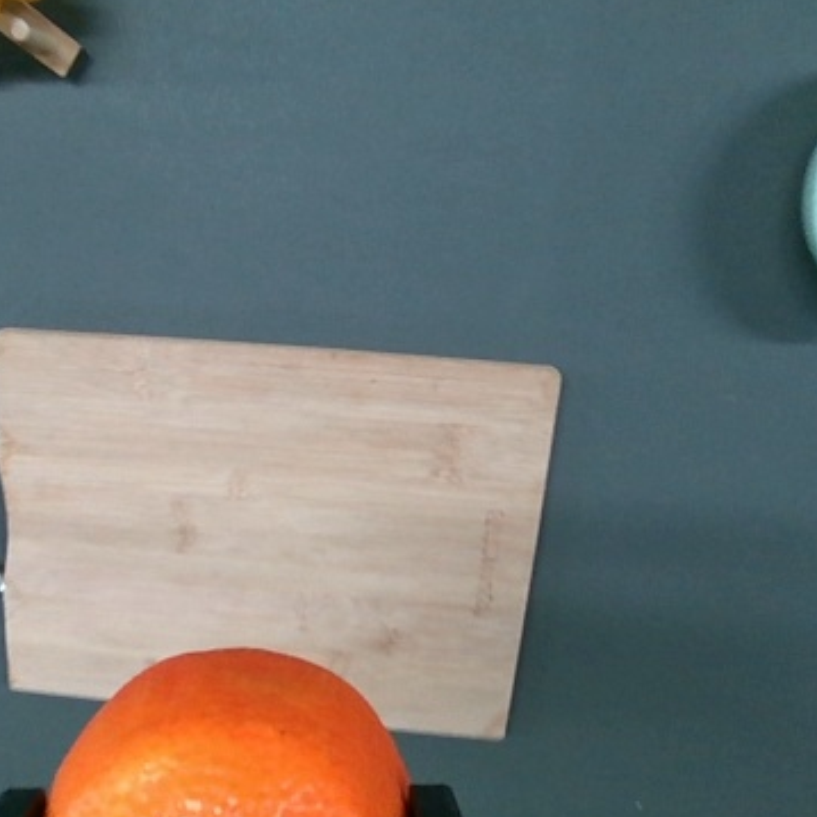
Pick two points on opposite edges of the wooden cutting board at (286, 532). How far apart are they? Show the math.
Actual size ~ 32.5 cm
Opposite edges: (5, 509), (534, 553)
Size in the image = sqrt((534 - 5)**2 + (553 - 509)**2) = 531 px
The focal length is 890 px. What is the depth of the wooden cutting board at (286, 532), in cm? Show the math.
Distance from the camera = focal length * actual size / size in the image = 890 * 32.5 / 531 = 54.5 cm
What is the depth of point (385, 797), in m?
0.141
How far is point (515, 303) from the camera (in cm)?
49.3
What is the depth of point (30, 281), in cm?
51.5
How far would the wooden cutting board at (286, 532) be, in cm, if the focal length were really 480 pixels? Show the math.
Distance from the camera = focal length * actual size / size in the image = 480 * 32.5 / 531 = 29.4 cm
